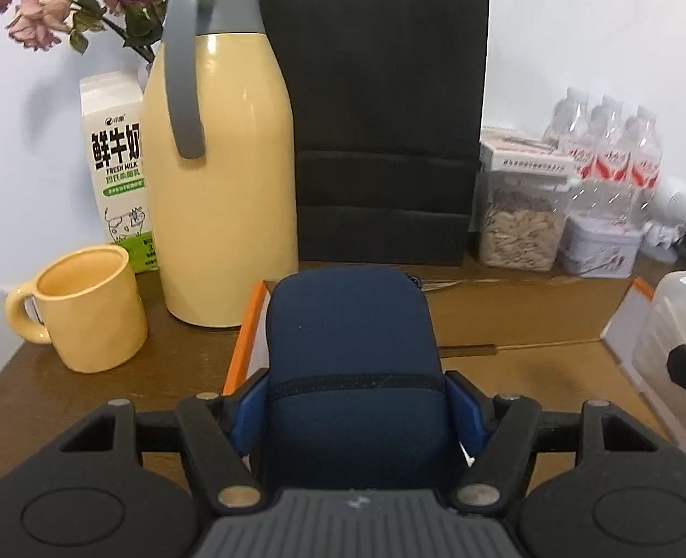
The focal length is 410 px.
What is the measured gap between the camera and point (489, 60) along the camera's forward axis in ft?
1.497

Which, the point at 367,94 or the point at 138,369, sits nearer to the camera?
the point at 138,369

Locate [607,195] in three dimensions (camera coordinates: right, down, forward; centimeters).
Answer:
(36.9, -11.7, 47.8)

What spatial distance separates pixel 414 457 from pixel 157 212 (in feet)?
0.946

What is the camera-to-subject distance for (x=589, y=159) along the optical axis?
0.460 m

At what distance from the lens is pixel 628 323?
29.9 centimetres

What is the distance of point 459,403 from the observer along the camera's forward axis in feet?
0.400

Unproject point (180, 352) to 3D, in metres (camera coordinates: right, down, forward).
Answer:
(-0.139, 0.062, 0.325)

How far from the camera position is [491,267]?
46.4 centimetres

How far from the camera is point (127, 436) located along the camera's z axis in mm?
77

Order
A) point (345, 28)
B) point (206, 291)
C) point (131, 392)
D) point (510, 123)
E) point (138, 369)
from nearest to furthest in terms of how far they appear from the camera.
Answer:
point (131, 392) → point (138, 369) → point (206, 291) → point (345, 28) → point (510, 123)

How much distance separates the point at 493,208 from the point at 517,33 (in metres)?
0.250

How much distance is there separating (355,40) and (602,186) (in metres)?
0.379

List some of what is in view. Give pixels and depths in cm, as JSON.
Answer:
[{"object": "yellow jug", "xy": [223, 184], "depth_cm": 29.7}, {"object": "dark blue pouch", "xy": [352, 349], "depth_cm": 14.0}, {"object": "black paper bag", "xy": [385, 130], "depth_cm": 40.9}, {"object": "open cardboard box", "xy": [527, 327], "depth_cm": 32.1}, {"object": "mug", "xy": [89, 308], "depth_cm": 27.1}]

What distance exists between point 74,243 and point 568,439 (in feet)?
2.492

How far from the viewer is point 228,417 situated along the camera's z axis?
104 mm

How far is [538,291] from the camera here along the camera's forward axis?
30.2 centimetres

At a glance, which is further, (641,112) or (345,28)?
(641,112)
